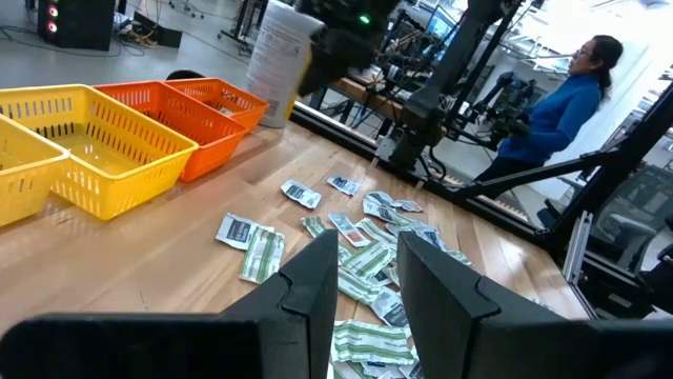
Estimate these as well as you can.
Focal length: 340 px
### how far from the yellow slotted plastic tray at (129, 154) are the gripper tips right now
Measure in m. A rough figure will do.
About 0.37 meters.

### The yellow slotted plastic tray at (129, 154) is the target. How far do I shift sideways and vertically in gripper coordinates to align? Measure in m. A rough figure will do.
Left: 0.25 meters; down: 0.03 meters.

